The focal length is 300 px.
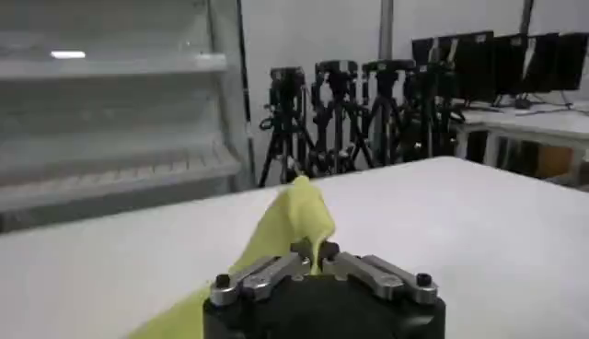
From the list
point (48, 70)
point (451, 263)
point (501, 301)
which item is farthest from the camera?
point (48, 70)

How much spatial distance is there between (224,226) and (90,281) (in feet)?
0.648

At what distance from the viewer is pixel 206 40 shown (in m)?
1.322

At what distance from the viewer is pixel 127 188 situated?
0.991 m

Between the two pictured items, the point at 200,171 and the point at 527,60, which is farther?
the point at 527,60

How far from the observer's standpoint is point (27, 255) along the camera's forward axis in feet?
1.473

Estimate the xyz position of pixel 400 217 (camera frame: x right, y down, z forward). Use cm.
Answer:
(17.8, 7.5, 51.2)

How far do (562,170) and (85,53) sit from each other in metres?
3.185

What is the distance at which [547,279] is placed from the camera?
34.9 centimetres

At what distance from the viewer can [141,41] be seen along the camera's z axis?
122.9 cm

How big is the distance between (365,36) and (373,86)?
1.347 feet

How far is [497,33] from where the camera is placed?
2.180 m

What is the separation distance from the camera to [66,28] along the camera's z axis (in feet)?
3.698

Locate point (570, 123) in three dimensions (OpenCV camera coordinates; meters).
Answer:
(1.195, -0.215, 1.312)

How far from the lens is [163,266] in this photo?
40.8 centimetres

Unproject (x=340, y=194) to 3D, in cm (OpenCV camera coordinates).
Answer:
(9.3, 4.4, 62.0)

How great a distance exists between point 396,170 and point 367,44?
1323 mm

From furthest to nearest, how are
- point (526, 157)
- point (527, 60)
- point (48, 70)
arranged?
point (526, 157)
point (527, 60)
point (48, 70)

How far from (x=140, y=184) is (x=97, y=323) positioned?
2.497 ft

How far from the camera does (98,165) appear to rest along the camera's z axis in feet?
3.803

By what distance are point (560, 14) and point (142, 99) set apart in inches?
118.57

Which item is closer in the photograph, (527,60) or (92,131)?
(92,131)

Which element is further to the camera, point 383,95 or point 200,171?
point 383,95
